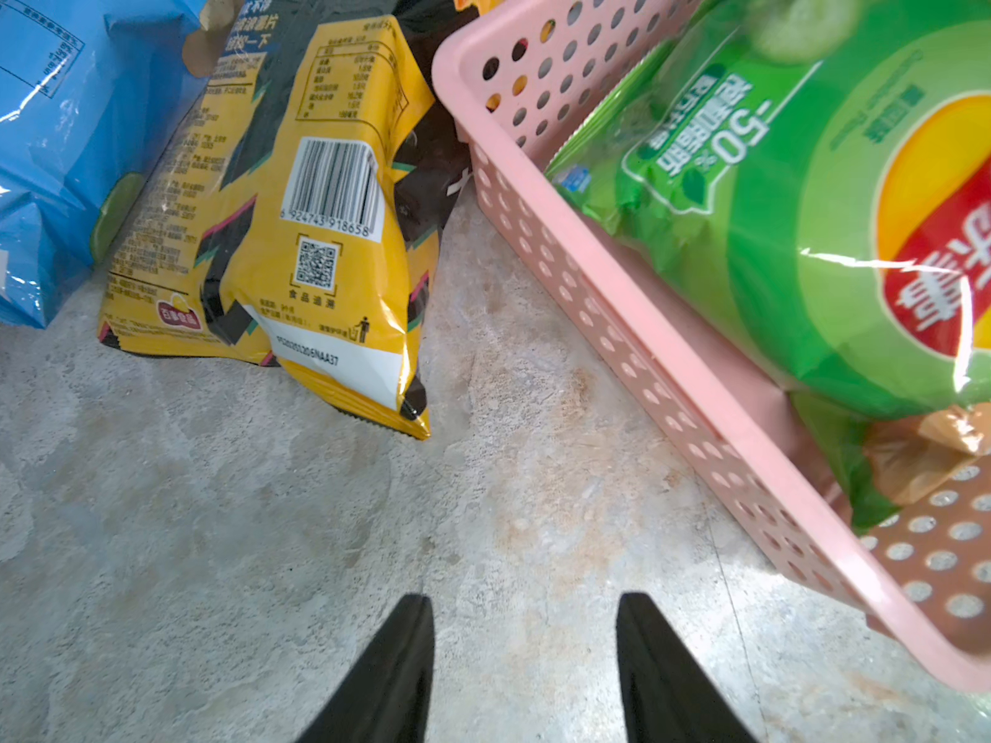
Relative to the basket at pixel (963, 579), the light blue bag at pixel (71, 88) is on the left in the image.
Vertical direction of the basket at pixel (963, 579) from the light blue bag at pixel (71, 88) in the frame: down
